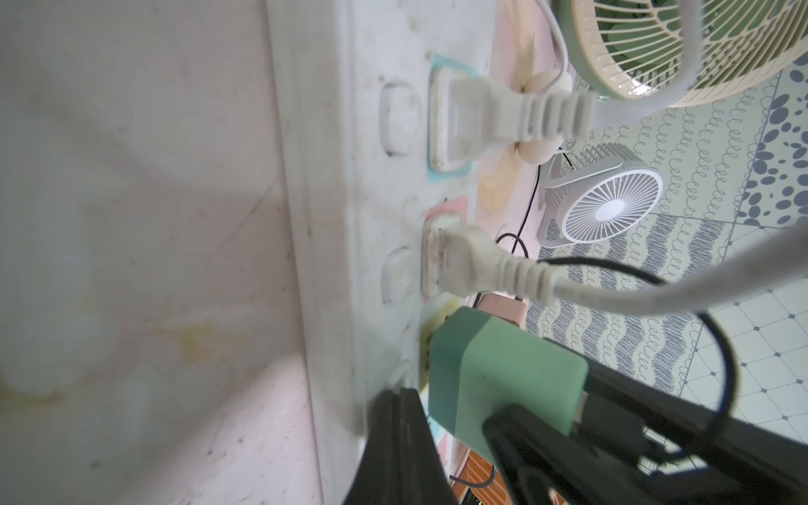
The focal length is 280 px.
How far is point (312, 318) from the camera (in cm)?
8.5
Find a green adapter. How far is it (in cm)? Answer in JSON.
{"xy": [495, 367], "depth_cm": 9.1}
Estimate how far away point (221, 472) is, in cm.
8.0
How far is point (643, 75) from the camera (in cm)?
26.8
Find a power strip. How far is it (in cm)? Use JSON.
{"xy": [357, 55], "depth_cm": 5.4}
